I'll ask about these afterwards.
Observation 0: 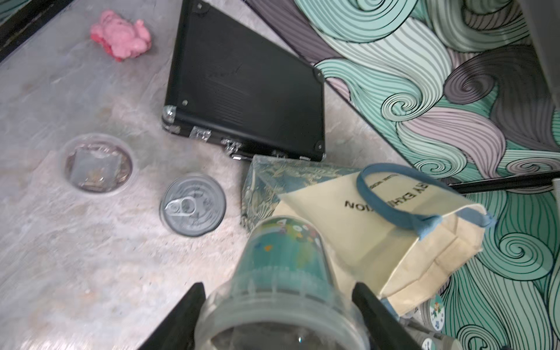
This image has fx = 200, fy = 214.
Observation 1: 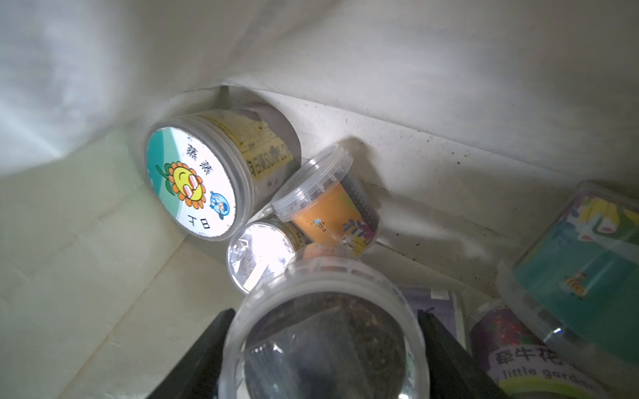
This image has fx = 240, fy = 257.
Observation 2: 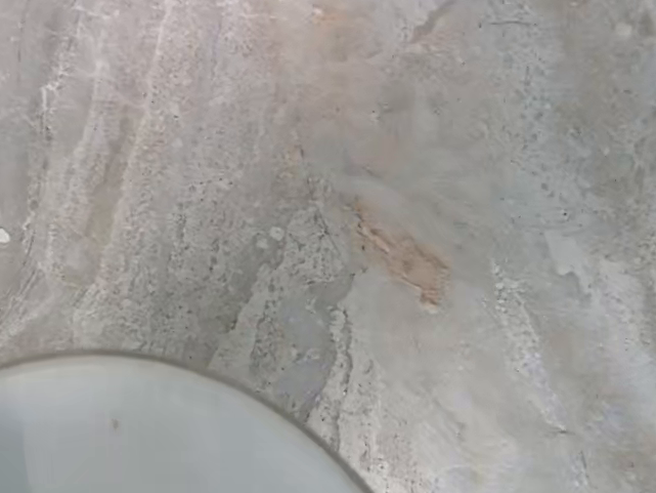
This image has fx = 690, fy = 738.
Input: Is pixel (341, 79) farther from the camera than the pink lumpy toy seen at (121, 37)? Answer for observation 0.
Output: yes
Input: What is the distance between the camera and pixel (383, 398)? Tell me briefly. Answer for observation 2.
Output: I'd estimate 29.0 centimeters.
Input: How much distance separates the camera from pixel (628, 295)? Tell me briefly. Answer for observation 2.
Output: Estimated at 32.2 centimeters.
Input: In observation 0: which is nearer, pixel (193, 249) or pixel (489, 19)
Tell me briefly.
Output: Pixel (193, 249) is closer to the camera.
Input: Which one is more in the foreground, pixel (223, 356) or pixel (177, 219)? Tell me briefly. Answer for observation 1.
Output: Pixel (223, 356), it seems.
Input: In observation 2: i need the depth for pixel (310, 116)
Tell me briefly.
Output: Somewhere near 33.3 centimeters.
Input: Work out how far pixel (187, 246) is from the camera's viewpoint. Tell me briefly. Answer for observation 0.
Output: I'd say 29.6 centimeters.
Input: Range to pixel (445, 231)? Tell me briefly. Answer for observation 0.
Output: Depth: 32.1 centimeters.
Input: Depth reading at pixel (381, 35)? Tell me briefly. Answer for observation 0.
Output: Pixel (381, 35) sits about 45.5 centimeters away.
